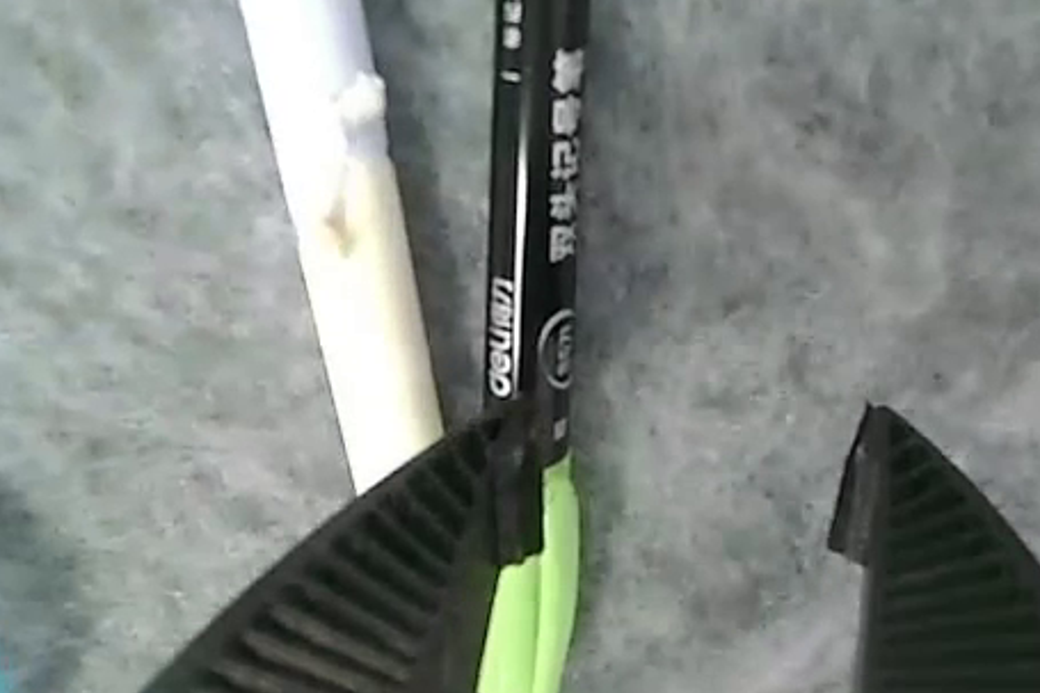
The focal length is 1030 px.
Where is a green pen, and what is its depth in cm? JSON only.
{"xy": [533, 229], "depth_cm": 11.9}
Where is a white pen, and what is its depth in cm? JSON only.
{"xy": [328, 136], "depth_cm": 11.6}
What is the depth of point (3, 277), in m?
0.130
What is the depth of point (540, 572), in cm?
13.2
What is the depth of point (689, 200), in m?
0.124
